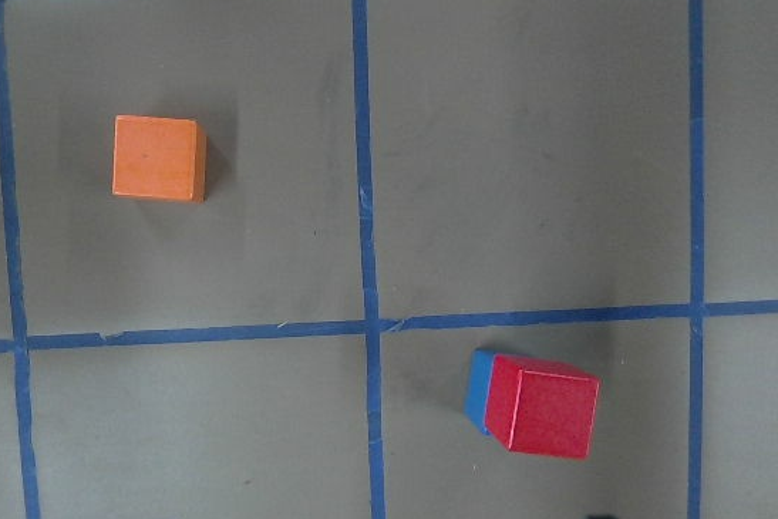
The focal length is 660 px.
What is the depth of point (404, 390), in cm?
47.3
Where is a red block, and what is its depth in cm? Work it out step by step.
Pixel: (542, 401)
Opposite edges: (489, 399), (594, 416)
Span in pixels = sqrt((594 - 489)**2 + (416 - 399)**2) = 106 px
Actual span ~ 6.3 cm
Depth = focal length * actual span / span in pixels = 660 * 6.3 / 106 = 39.2 cm
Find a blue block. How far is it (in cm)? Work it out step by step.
Pixel: (482, 360)
Opposite edges: (477, 425), (482, 350)
Span in pixels = sqrt((482 - 477)**2 + (425 - 350)**2) = 75 px
Actual span ~ 5.1 cm
Depth = focal length * actual span / span in pixels = 660 * 5.1 / 75 = 44.9 cm
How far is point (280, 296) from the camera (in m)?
0.46
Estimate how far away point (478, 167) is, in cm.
46.0
